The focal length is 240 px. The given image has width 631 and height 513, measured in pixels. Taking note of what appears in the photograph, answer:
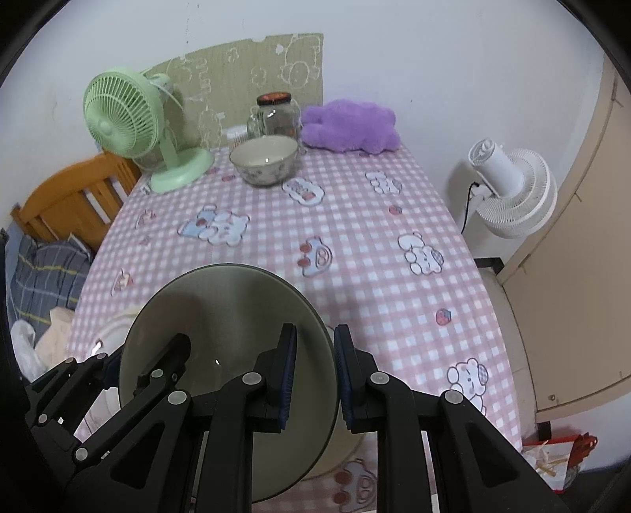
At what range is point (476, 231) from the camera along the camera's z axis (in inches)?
36.33

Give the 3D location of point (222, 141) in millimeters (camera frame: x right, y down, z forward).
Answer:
(-241, -339, 544)

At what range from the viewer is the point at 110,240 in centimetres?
37.9

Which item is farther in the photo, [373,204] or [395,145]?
[395,145]

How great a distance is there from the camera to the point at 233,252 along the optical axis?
34.5 cm

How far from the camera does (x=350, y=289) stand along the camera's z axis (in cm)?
30.7

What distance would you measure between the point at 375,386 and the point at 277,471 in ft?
0.23

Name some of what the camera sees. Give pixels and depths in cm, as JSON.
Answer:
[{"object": "pink checked table", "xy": [355, 257], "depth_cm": 33.6}]

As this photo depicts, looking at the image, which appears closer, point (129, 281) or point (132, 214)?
point (129, 281)

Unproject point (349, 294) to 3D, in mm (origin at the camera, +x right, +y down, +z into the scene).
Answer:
(45, 31, 303)

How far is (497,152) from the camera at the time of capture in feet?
1.32

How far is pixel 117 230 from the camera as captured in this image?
39.5cm

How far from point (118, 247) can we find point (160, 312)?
38.8 centimetres

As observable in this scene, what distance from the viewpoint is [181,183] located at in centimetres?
45.4

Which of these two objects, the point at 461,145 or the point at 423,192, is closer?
the point at 423,192

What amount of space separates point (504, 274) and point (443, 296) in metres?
1.17

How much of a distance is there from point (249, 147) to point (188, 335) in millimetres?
399

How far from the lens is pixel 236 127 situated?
0.46 m
